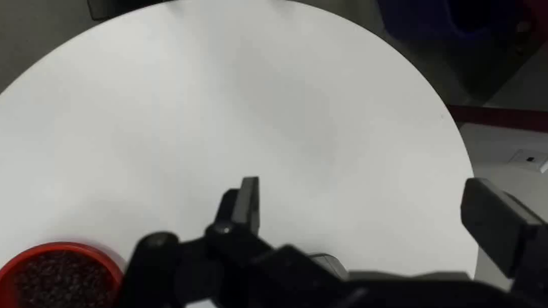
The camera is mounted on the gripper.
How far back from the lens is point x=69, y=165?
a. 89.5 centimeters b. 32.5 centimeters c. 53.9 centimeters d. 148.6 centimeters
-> c.
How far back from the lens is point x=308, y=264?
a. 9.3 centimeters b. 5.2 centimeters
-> a.
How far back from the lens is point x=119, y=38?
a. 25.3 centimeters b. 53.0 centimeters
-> b.
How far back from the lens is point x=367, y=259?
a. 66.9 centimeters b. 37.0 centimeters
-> a.
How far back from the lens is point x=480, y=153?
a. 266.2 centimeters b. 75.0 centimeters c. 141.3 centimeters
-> c.
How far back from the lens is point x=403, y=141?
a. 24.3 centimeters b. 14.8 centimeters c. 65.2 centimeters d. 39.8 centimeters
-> c.
